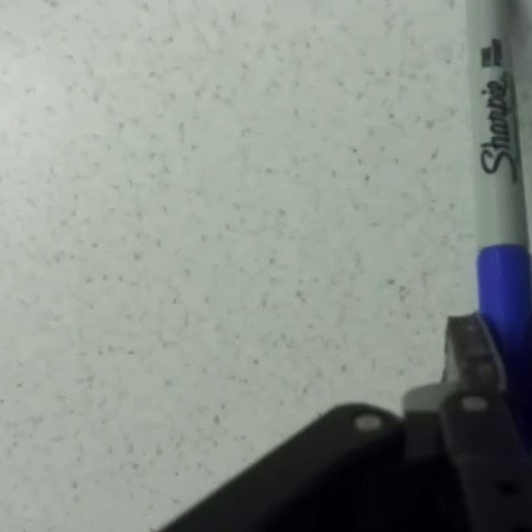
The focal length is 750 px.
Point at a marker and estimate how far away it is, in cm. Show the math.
Pixel: (504, 276)
Endpoints: (474, 196), (524, 193)
Span in pixels = sqrt((524 - 474)^2 + (196 - 193)^2) = 50 px
Physical span ≈ 1.2 cm
Depth = focal length * physical span / span in pixels = 750 * 1.2 / 50 = 18.0 cm
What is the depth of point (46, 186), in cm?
24.8
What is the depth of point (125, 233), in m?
0.245
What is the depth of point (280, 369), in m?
0.243
